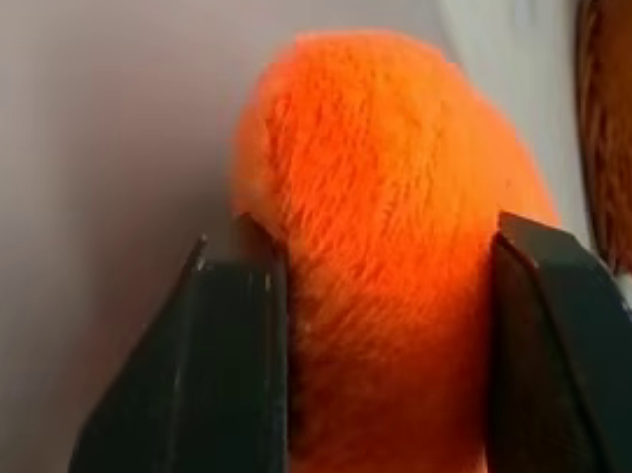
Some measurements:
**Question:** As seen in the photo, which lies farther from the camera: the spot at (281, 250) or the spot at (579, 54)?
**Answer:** The spot at (579, 54).

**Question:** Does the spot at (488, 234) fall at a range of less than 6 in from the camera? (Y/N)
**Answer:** Y.

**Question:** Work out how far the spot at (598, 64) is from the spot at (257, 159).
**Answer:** 15 in.

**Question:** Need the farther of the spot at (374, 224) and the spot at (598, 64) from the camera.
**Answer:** The spot at (598, 64).

